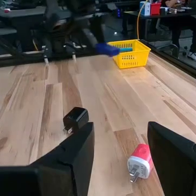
| the black plug at <74, 118> forward offset from fingertips along the gripper's pointing direction | 184 mm |
| left/right shift for the black plug at <74, 118> | left by 67 mm |
